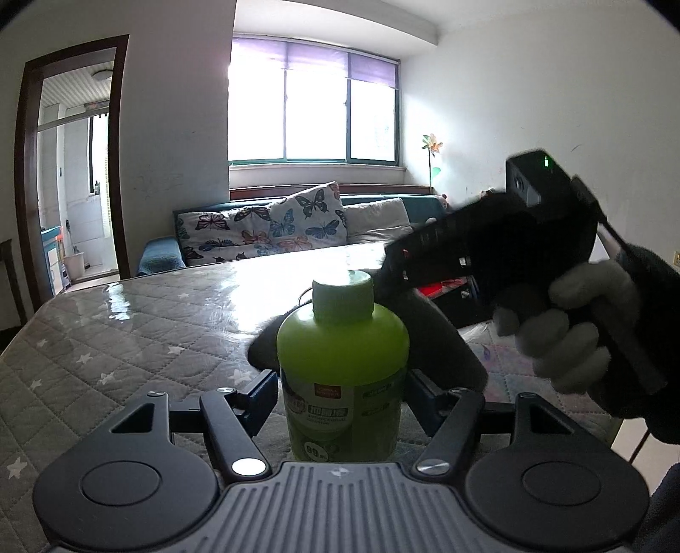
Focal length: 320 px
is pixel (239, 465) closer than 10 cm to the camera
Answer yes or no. yes
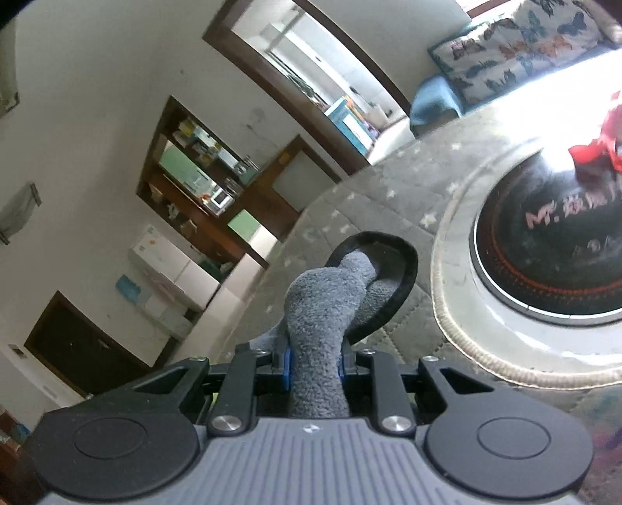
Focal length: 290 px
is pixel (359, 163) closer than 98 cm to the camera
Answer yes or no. no
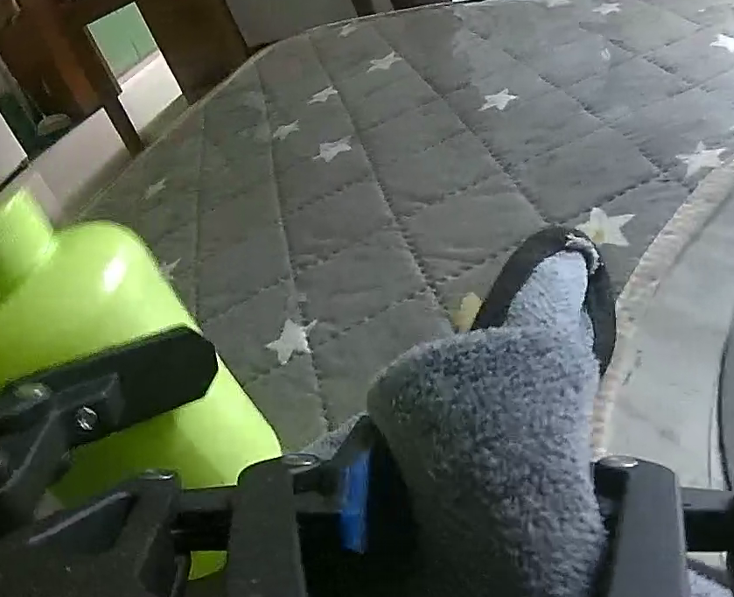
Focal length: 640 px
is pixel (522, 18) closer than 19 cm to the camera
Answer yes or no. no
